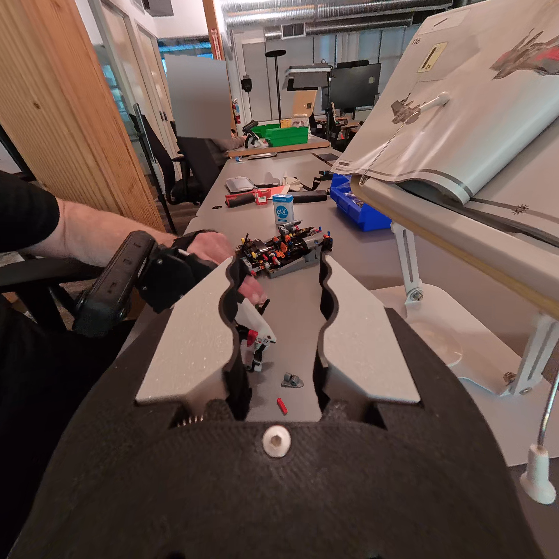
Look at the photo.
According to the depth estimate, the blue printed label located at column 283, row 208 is 584 mm from the camera.
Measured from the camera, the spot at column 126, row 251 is 214 mm away.
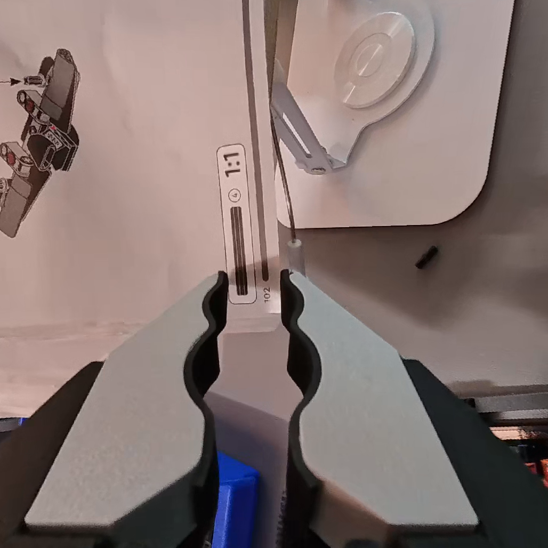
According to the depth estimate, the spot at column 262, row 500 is 341 mm from the camera.
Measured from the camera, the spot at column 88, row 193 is 153 mm away.
